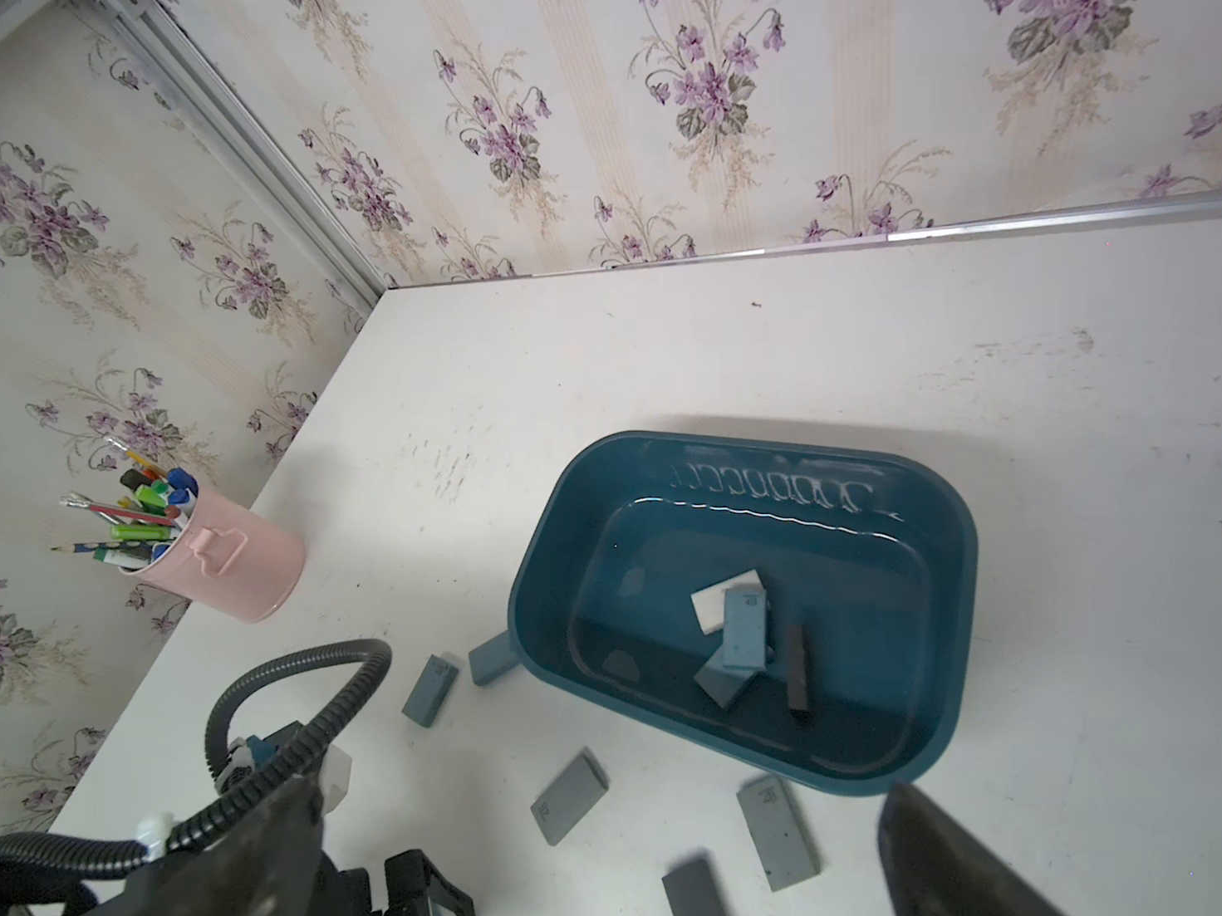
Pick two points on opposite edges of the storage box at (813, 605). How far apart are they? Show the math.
Real span ~ 24.9 cm
Opposite edges: (546, 503), (967, 664)
Span in pixels = sqrt((967 - 546)**2 + (664 - 503)**2) = 451 px
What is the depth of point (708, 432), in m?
0.44
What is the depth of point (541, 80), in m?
0.50
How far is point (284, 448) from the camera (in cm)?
75.3
